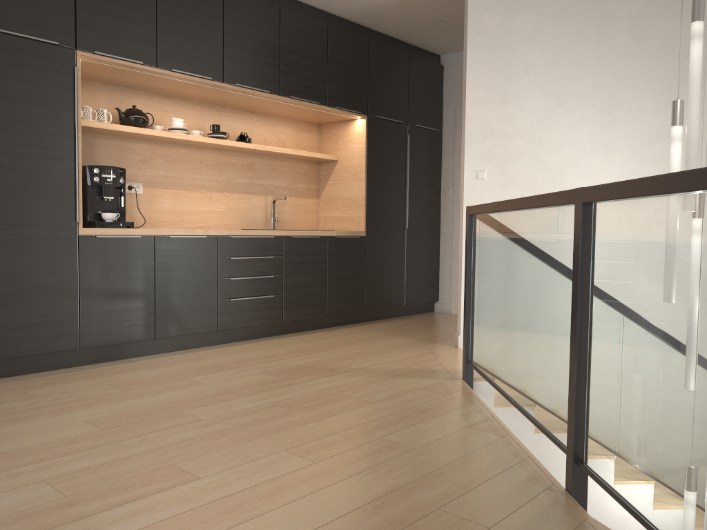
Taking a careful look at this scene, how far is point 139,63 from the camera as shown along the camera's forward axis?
12.8 feet

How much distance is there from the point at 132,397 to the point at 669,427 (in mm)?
2479

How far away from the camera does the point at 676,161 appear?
132 inches

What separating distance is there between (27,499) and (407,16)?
4.65m

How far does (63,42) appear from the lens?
3.55 m

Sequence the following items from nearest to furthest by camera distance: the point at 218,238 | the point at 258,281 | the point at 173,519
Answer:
the point at 173,519 < the point at 218,238 < the point at 258,281

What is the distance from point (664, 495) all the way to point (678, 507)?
58mm

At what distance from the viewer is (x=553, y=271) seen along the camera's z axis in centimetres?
224

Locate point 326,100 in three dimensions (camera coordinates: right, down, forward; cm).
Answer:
(-22, -139, 516)

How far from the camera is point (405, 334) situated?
5.08 meters

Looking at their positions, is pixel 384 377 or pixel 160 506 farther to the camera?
pixel 384 377

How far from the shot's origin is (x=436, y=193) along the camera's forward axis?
252 inches

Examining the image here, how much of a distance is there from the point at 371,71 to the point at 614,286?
4.24 m

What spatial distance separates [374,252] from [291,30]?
6.76 feet

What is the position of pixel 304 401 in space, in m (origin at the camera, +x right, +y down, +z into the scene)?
(-0.24, 0.68, 3.04)

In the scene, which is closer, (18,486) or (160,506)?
(160,506)

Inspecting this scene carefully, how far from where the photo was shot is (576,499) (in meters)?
2.00

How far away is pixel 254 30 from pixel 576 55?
2.37 metres

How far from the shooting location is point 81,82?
13.9ft

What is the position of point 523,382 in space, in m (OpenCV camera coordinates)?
(0.71, 0.49, 2.55)

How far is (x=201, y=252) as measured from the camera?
4.31 m

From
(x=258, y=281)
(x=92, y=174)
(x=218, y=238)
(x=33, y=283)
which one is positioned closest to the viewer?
(x=33, y=283)
